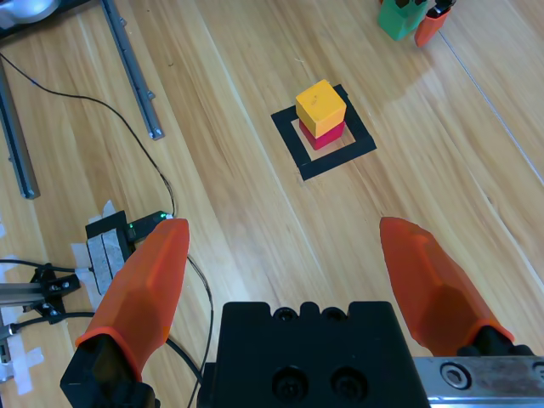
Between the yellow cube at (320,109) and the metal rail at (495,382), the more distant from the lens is the yellow cube.
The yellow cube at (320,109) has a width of 5.0 centimetres.
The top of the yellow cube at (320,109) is 7.7 centimetres above the table.
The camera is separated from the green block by 42.2 centimetres.
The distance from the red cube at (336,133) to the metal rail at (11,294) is 40.4 centimetres.
